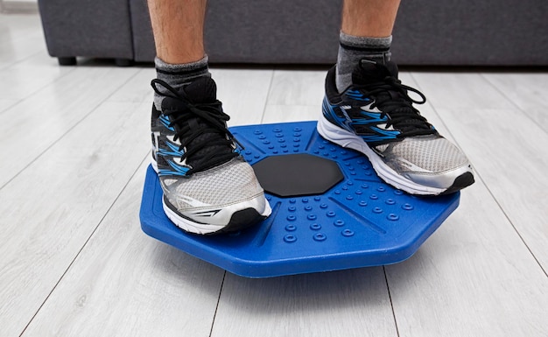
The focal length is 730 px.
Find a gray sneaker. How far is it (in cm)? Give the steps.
Location: (202, 162)
Endpoints: (164, 81), (228, 230)
Apparent span = √((228 − 164)² + (230 − 81)²) = 162 px
Actual span ≈ 19.8 cm
Distance from the camera = focal length × actual span / apparent span = 730 × 19.8 / 162 = 89.2 cm
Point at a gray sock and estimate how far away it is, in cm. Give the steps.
Location: (357, 53)
Endpoints: (337, 70), (390, 35)
Apparent span = √((390 − 337)² + (70 − 35)²) = 64 px
Actual span ≈ 9.1 cm
Distance from the camera = focal length × actual span / apparent span = 730 × 9.1 / 64 = 103.8 cm
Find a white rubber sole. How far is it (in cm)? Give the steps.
Location: (376, 160)
Endpoints: (319, 125), (439, 193)
Apparent span = √((439 − 319)² + (193 − 125)²) = 138 px
Actual span ≈ 19.5 cm
Distance from the camera = focal length × actual span / apparent span = 730 × 19.5 / 138 = 103.2 cm
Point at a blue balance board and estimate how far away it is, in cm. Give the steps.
Location: (308, 211)
Endpoints: (140, 211), (455, 208)
Apparent span = √((455 − 140)² + (211 − 208)²) = 315 px
Actual span ≈ 38.1 cm
Distance from the camera = focal length × actual span / apparent span = 730 × 38.1 / 315 = 88.3 cm
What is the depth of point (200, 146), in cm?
89.5
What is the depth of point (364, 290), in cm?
86.6
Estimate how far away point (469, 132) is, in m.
1.323
